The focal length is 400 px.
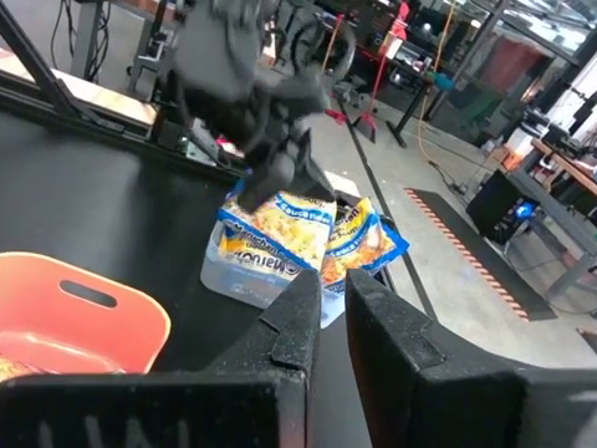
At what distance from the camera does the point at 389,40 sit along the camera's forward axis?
12.088 feet

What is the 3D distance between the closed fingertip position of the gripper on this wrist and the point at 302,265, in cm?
32.6

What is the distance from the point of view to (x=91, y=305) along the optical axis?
0.328 meters

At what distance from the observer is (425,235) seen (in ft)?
9.397

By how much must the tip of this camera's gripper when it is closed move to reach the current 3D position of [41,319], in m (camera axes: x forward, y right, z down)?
(0.219, -0.219, 0.059)

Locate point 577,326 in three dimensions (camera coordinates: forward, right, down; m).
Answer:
(2.782, 1.937, 0.711)

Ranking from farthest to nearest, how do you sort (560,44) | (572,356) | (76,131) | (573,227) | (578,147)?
(560,44) > (578,147) > (573,227) > (572,356) > (76,131)

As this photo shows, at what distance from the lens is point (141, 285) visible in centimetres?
43.2

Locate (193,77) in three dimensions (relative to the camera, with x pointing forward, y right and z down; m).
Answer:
(0.293, -0.076, -0.106)

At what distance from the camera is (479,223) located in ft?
11.349

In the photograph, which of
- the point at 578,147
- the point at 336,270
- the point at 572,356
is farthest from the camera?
the point at 578,147

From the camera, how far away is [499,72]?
4.460 m

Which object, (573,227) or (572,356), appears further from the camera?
(573,227)

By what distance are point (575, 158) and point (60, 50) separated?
3575mm

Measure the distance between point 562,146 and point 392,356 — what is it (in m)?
4.085

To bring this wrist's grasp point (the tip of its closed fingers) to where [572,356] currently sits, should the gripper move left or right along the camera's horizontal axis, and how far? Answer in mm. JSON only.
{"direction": "right", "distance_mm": 1645}

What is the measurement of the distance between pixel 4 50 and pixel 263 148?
0.601 m

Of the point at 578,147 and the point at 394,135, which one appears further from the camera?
the point at 394,135

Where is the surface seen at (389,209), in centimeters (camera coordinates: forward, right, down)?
(296.6, 66.7, -10.6)

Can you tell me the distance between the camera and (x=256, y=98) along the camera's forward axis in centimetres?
36.7

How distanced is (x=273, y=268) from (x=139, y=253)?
155mm

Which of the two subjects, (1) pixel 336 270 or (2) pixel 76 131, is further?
(2) pixel 76 131

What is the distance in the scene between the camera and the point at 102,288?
1.066 feet

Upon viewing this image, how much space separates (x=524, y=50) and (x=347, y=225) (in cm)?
487.5

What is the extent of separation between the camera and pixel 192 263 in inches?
19.37

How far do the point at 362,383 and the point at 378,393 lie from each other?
1.4 centimetres

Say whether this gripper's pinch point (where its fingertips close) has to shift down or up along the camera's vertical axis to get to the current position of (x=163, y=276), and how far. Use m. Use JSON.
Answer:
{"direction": "down", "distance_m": 0.041}
